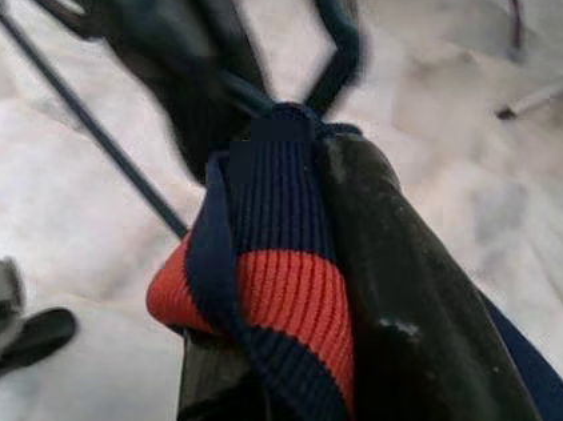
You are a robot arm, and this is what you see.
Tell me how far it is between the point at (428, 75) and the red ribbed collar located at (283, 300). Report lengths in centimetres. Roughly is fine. 124
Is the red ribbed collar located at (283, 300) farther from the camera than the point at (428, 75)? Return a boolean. False
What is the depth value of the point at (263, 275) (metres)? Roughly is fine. 0.06
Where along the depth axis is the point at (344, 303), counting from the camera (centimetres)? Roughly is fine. 6
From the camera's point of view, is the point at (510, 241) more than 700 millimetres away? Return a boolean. True
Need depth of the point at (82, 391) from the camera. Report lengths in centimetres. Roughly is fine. 81
